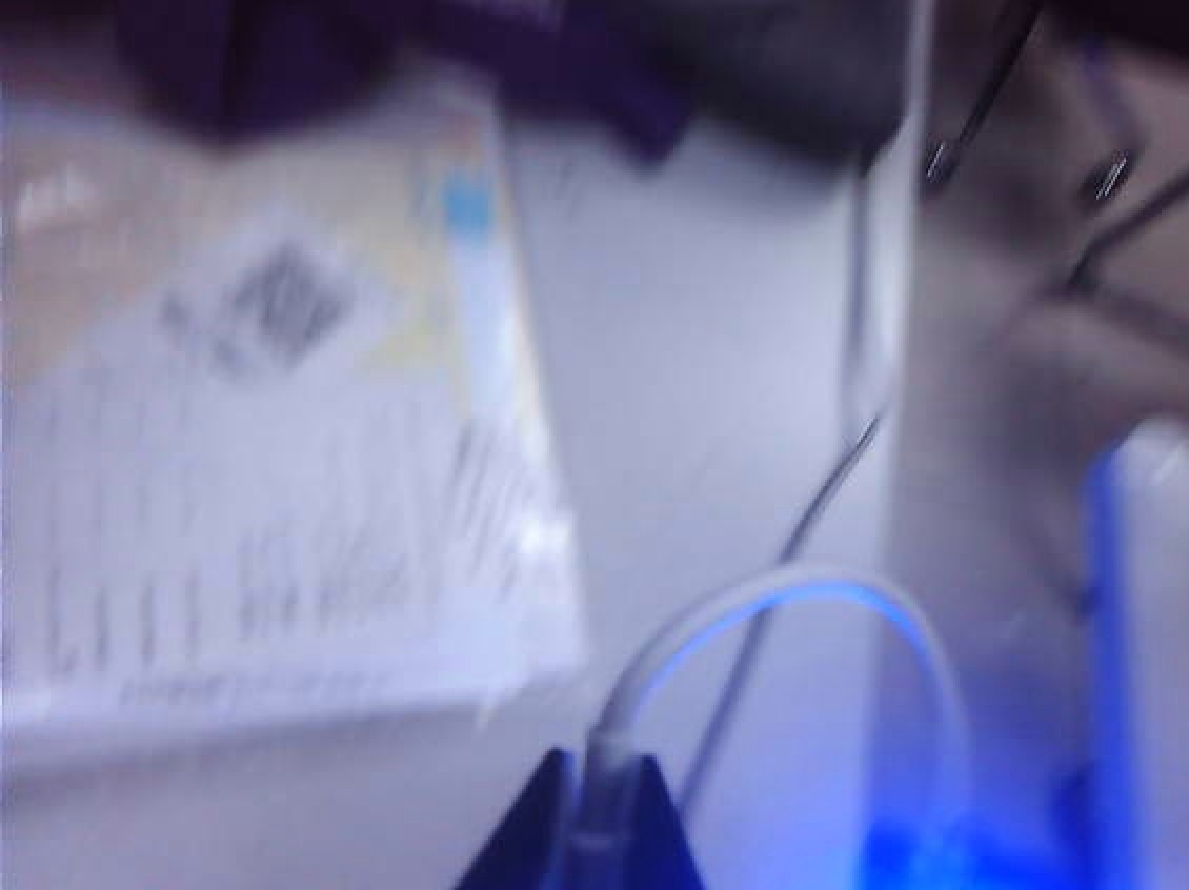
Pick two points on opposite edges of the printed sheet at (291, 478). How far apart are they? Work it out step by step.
Actual size ≈ 18.5 cm
Opposite edges: (290, 138), (293, 716)
Apparent size = √((293 − 290)² + (716 − 138)²) = 578 px
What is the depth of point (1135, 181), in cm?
169.2
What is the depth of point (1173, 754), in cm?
35.8
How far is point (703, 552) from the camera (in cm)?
33.0
